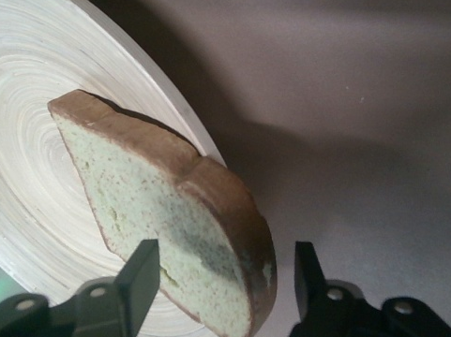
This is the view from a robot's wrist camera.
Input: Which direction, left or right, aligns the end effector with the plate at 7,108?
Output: My answer: left.
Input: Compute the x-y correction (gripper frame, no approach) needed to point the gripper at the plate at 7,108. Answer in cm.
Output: To center the plate at 7,108 on the tool axis, the gripper moves 16 cm to the left and 6 cm up.
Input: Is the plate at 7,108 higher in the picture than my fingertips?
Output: Yes.
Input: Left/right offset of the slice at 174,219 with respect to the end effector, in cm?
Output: 2 cm to the left to line up with the slice at 174,219.
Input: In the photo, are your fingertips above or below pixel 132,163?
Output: The fingertips appear below pixel 132,163 in the photo.
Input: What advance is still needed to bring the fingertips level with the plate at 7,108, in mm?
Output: Something like 101 mm.
